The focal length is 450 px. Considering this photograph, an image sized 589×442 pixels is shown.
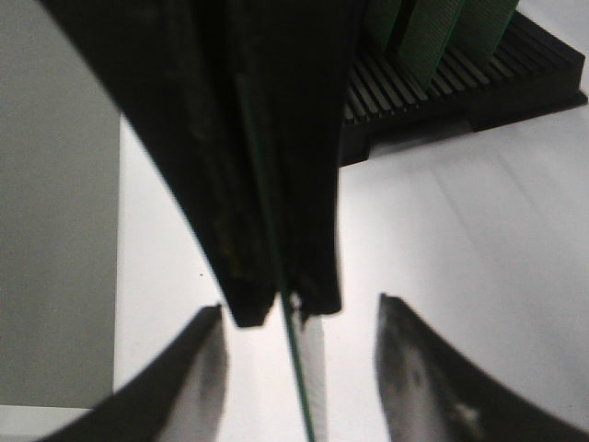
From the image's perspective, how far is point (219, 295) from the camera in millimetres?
292

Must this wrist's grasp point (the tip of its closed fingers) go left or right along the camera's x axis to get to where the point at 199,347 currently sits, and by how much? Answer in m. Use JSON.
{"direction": "left", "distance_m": 0.021}

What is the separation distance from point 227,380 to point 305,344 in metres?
0.035

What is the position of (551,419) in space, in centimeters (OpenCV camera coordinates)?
(3.7, 3.0, 6.5)

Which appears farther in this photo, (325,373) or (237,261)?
(325,373)

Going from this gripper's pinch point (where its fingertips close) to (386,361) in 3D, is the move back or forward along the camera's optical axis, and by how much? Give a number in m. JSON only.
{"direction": "back", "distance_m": 0.019}

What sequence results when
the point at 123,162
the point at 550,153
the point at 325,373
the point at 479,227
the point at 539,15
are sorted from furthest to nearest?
the point at 539,15, the point at 123,162, the point at 550,153, the point at 479,227, the point at 325,373

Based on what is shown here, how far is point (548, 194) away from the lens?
1.017 feet

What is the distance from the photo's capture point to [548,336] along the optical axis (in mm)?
253

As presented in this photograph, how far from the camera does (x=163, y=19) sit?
0.051m

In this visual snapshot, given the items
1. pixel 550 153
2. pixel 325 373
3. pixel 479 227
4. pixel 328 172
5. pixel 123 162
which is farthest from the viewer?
pixel 123 162

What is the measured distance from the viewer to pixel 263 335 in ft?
0.895

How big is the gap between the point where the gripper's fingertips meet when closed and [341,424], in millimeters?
147

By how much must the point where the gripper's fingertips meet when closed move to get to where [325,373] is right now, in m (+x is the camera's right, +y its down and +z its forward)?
(0.016, 0.059, 0.138)

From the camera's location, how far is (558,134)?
342 mm

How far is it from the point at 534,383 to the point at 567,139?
190 mm

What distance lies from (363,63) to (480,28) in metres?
0.089

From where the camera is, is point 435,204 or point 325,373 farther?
point 435,204

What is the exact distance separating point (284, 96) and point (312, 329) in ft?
0.160

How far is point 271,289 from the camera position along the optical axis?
0.069 m

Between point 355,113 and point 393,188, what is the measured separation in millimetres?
61

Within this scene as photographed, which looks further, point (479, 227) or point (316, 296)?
point (479, 227)

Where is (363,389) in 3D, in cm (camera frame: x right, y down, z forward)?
(3.9, 9.7, 24.7)

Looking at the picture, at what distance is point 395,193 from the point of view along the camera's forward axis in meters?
0.327

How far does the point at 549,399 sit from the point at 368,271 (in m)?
0.116

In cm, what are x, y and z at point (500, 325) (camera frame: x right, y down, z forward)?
(11.8, 6.5, 26.0)

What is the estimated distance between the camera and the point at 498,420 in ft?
0.211
